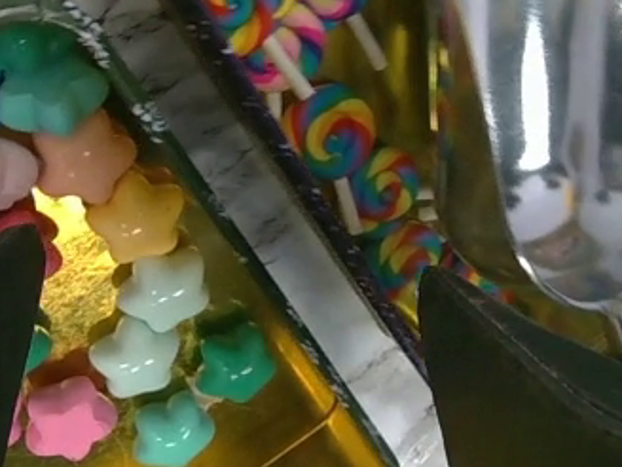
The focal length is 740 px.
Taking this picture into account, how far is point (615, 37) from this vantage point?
168mm

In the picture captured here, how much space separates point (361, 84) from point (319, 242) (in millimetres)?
50

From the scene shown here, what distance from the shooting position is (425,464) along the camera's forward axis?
0.286m

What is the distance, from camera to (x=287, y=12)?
16.6cm

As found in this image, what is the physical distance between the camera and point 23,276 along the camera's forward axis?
14.5cm

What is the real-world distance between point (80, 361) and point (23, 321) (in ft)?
0.190

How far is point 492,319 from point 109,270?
110 millimetres

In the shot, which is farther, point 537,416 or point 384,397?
point 384,397

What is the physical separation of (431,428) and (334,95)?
0.145 meters

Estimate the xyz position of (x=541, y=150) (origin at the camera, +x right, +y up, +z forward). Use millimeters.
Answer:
(49, 18, 162)

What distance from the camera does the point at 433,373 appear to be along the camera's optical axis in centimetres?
14.1

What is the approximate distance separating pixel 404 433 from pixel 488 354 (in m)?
0.175

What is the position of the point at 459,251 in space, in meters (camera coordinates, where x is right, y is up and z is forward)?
(0.035, -0.004, 0.181)

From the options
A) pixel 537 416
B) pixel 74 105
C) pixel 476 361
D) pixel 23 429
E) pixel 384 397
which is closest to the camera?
pixel 537 416

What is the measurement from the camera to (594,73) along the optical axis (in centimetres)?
16.6

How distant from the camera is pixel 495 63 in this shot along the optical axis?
0.159 meters

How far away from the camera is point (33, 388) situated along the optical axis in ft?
0.635

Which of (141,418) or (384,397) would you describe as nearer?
(141,418)

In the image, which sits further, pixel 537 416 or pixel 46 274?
pixel 46 274

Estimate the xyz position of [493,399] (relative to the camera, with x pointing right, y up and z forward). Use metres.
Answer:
(0.025, -0.023, 0.105)

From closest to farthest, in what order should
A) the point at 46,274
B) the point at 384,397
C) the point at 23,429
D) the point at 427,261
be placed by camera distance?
the point at 46,274 → the point at 23,429 → the point at 427,261 → the point at 384,397

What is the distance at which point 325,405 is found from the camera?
0.244 meters

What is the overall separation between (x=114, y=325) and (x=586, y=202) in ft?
0.396
